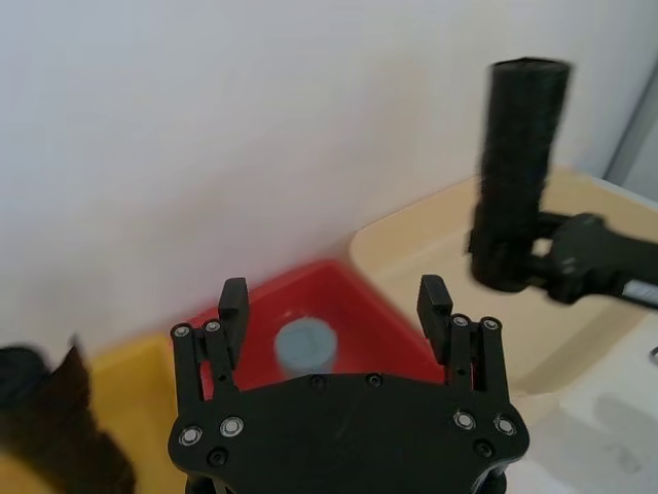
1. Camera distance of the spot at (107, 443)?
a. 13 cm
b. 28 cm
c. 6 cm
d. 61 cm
b
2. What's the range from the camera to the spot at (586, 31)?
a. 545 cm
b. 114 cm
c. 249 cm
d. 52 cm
d
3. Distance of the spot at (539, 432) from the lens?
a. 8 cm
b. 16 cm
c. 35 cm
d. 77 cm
c
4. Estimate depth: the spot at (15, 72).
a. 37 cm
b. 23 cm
b
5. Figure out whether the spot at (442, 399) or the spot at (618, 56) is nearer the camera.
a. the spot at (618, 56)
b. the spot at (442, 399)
b
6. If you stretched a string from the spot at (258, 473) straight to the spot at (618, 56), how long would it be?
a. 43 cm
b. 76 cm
b
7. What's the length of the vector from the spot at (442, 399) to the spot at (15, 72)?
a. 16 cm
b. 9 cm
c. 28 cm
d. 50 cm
c
